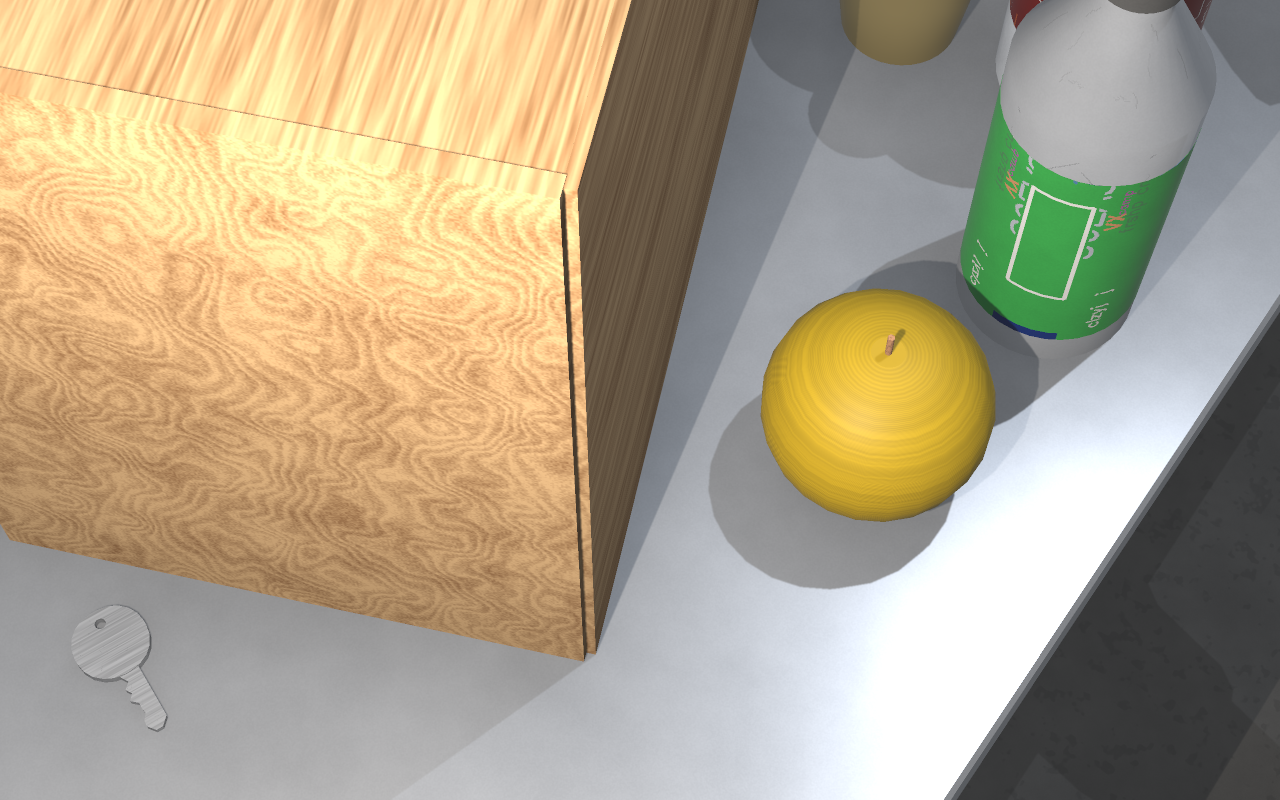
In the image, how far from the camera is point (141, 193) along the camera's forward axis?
1.884 ft

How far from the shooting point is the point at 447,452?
0.670m

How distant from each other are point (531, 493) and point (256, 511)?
0.113 meters

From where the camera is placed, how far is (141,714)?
2.587 ft

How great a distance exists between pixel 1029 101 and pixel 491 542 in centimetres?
23.0

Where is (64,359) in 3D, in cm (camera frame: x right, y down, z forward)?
(-17.3, -1.2, 67.3)

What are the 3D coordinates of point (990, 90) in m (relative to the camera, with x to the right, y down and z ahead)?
(0.144, -0.127, 0.916)

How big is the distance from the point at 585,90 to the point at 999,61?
40.4 cm

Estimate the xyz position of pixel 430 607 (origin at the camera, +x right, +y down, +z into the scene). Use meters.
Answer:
(-0.074, 0.073, 0.785)

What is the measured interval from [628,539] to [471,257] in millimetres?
273

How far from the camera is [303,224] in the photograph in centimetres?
57.0

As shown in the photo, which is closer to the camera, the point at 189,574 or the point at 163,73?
the point at 163,73

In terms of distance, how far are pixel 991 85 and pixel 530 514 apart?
0.328 meters

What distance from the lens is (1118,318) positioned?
84.7cm

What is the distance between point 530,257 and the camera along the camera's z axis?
0.559 metres

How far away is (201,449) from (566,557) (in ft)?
0.398

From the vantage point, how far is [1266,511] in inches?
60.40

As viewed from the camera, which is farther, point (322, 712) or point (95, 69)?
point (322, 712)

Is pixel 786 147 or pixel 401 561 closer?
pixel 401 561

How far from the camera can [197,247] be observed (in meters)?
0.593

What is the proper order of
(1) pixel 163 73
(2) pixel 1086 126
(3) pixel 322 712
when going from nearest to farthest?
(1) pixel 163 73, (2) pixel 1086 126, (3) pixel 322 712

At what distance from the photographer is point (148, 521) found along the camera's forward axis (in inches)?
30.44

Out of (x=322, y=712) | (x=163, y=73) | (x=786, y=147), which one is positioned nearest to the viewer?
(x=163, y=73)
